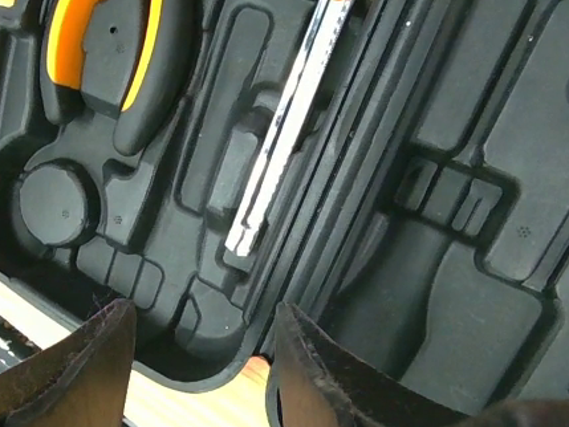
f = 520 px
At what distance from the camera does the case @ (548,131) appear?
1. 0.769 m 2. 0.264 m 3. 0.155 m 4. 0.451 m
3
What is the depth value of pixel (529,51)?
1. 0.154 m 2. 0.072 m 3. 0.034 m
1
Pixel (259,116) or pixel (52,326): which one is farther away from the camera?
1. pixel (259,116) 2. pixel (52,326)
2
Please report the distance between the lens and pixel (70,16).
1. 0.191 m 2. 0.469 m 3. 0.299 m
1
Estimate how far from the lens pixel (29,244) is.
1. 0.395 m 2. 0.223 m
2
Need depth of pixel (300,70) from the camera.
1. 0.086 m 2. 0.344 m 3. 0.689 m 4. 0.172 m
4
